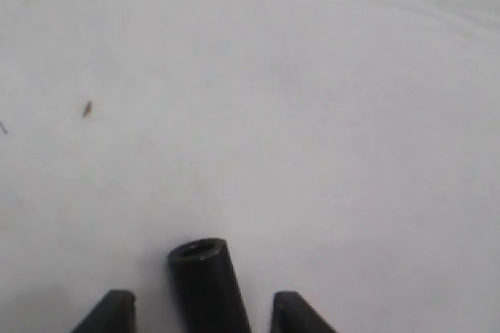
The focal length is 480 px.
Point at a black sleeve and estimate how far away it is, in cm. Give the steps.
Pixel: (212, 306)
Edge pixels: (179, 313), (241, 295)
Apparent size = √((241 − 179)² + (313 − 295)²) = 65 px
Actual size ≈ 2.0 cm
Depth = focal length × actual size ÷ apparent size = 480 × 2.0 ÷ 65 = 14.8 cm
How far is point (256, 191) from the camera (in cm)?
16.1
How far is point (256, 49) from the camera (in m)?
0.158
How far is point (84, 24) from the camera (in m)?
0.136
